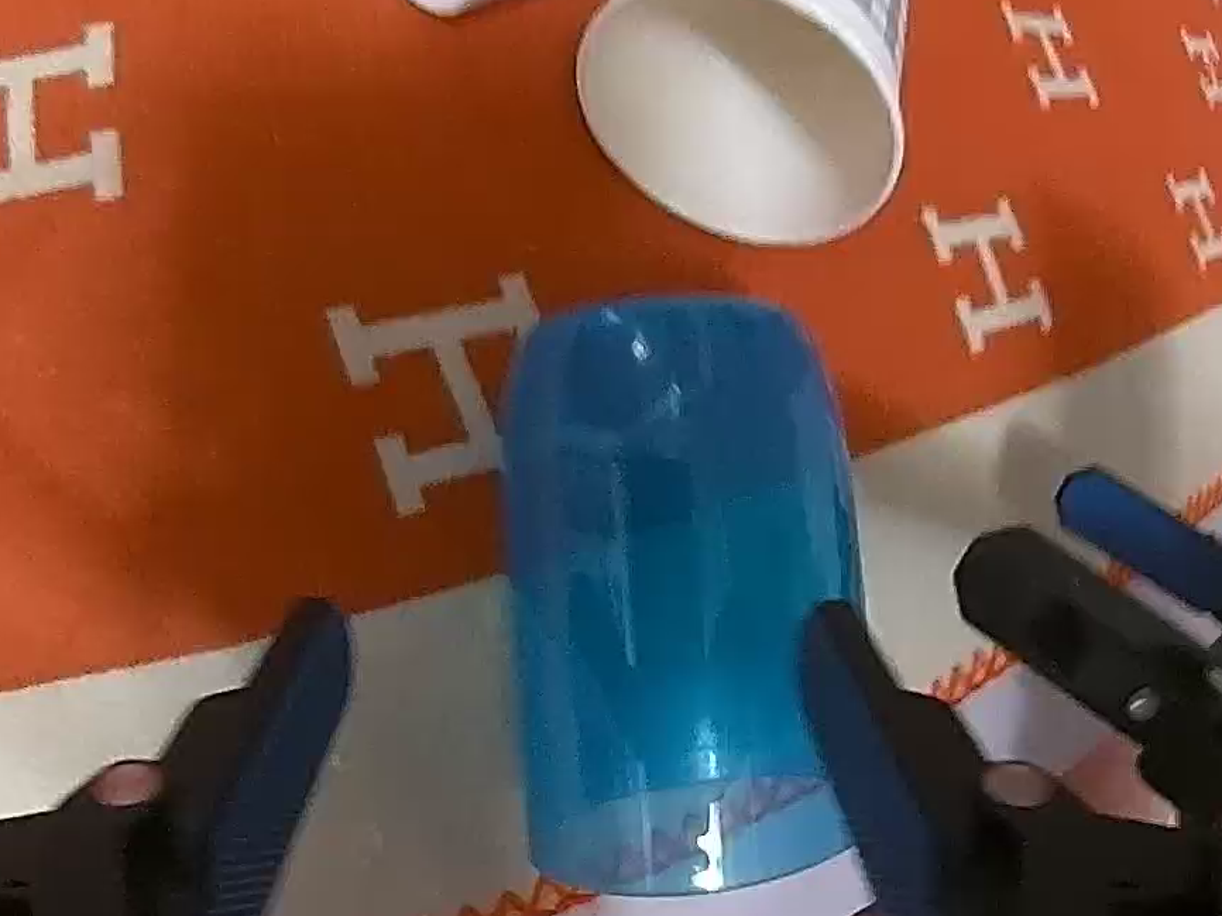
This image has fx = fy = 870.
[request] If the orange H-patterned cloth near [38, 270] were pushed directly away from the centre of the photo, which way would it move in the image, left or right?
[reply] left
[request] Suppose a robot must pull the orange H-patterned cloth near [38, 270], not push it, so it lines up with the image centre. Which side of the orange H-patterned cloth near [38, 270] should the gripper hold, right or left?
[reply] right
